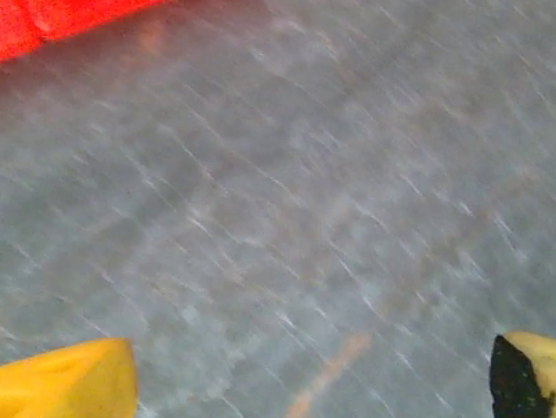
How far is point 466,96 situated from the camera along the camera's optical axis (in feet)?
0.861

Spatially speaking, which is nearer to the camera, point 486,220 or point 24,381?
point 24,381

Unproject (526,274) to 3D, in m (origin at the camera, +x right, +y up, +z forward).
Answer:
(0.112, -0.029, 0.242)

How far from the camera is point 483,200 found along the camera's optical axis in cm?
24.9

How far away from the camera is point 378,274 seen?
0.776 feet

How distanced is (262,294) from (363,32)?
0.453 feet

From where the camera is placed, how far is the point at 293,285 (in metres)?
0.233

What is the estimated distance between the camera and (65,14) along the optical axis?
0.218m

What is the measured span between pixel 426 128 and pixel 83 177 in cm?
15.8

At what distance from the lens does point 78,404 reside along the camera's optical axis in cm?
8.0

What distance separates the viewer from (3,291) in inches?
8.78

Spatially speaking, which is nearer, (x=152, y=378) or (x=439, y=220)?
(x=152, y=378)

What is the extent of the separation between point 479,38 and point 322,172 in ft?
0.373

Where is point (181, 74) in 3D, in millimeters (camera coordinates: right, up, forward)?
(-45, 63, 253)

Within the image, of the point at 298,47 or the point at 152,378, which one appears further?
the point at 298,47

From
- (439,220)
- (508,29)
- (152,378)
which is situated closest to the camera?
(152,378)

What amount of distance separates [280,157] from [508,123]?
11.5cm

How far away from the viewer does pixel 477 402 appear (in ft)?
0.744

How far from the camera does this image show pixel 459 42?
0.270 meters

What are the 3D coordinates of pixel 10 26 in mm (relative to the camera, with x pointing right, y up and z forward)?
(-105, 72, 212)

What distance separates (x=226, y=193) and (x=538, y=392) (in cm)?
17.9

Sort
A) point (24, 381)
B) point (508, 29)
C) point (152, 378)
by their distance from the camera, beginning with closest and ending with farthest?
point (24, 381), point (152, 378), point (508, 29)
